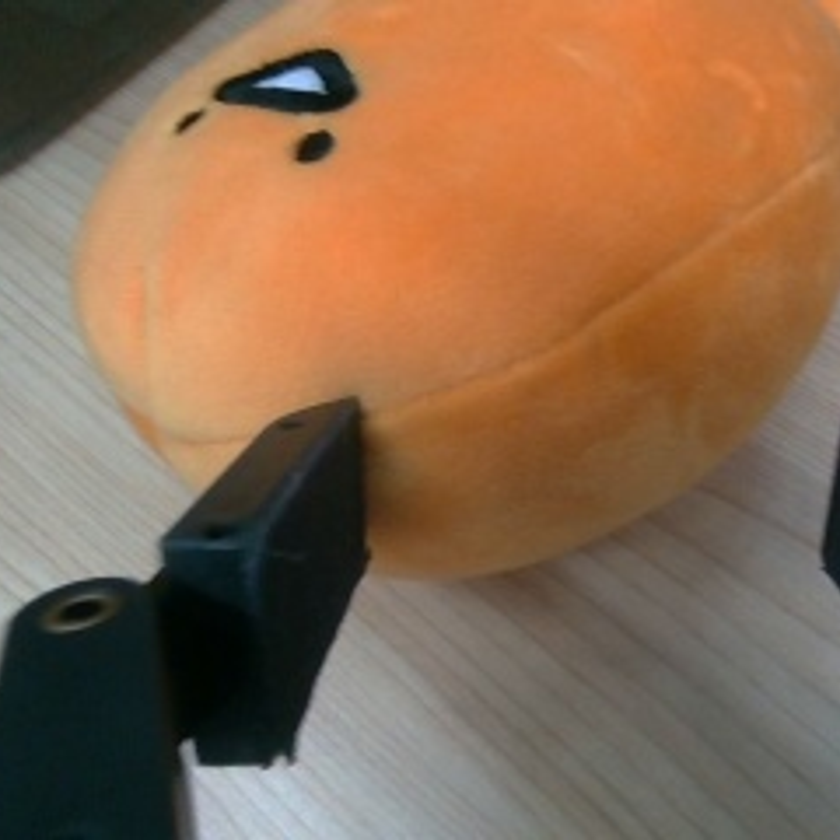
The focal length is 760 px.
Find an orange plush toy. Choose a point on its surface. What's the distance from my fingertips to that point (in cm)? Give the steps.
Where the fingertips would meet: pixel (580, 463), depth ≈ 11.2 cm
Orange plush toy: pixel (481, 278), depth ≈ 10.4 cm
Forward = object depth − fingertip depth = 10.4 − 11.2 = -0.8 cm
Right of the fingertips ≈ -1.4 cm
Down from the fingertips ≈ -2.6 cm
Straight-line distance = √(forward² + right² + down²) = √((-0.8)² + (-1.4)² + (-2.6)²) = 3.1 cm
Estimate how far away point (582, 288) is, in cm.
9.6
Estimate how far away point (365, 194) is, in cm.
10.7
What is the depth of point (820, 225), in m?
0.098
